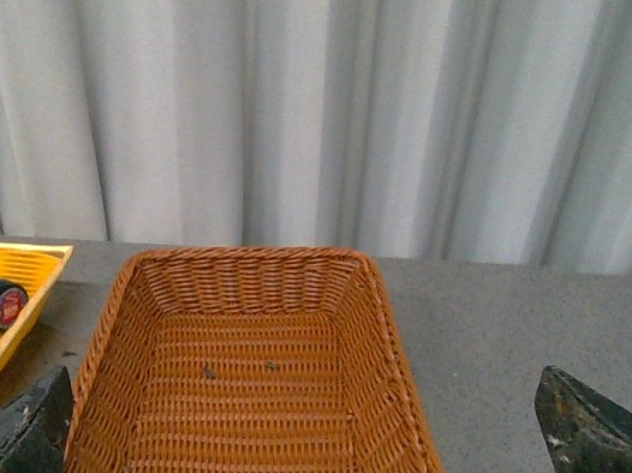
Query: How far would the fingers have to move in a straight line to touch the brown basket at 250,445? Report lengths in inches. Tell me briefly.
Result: 13.3 inches.
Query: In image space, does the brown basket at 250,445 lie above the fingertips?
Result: No.
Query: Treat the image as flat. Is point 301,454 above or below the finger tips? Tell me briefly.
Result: In the image, point 301,454 is below the finger tips.
